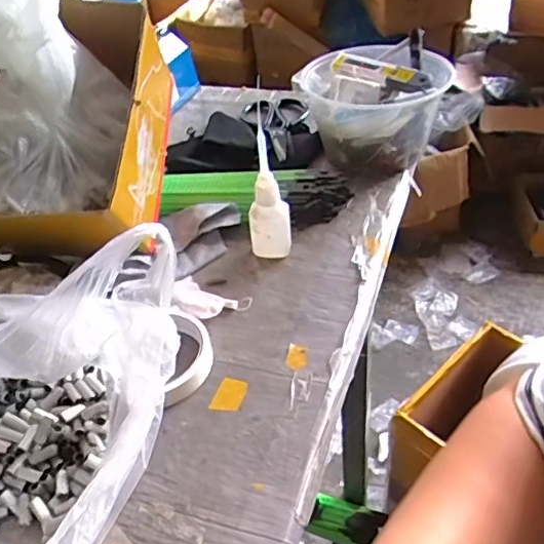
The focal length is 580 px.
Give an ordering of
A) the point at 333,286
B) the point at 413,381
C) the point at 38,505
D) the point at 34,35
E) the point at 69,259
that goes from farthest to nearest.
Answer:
the point at 413,381 → the point at 69,259 → the point at 333,286 → the point at 34,35 → the point at 38,505

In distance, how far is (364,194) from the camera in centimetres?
59.3

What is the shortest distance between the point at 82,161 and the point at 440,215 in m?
1.087

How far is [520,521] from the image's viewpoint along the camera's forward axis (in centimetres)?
28.4

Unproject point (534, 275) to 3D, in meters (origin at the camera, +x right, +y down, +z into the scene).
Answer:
(0.639, 0.009, 1.397)

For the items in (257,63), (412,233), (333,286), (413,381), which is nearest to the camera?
(333,286)

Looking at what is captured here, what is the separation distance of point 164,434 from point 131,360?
63mm

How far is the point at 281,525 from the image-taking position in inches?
13.97

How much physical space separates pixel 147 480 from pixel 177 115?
523 millimetres

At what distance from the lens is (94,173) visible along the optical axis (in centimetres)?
48.8

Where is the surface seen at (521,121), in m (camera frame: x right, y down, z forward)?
(0.579, -0.349, 1.332)

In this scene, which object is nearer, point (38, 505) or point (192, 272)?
point (38, 505)

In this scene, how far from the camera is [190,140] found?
717mm

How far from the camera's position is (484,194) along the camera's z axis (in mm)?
1444

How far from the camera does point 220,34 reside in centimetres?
179.8

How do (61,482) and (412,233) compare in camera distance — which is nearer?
(61,482)

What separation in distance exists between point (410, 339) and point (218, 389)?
0.998 meters

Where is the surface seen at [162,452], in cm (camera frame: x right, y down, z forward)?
(-7.5, 12.4, 40.1)

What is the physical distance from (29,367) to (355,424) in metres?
0.513

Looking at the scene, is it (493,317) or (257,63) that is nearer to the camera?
(493,317)

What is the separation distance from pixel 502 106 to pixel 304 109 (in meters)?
0.817

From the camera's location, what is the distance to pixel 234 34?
5.810ft

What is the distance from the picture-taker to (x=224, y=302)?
499 millimetres
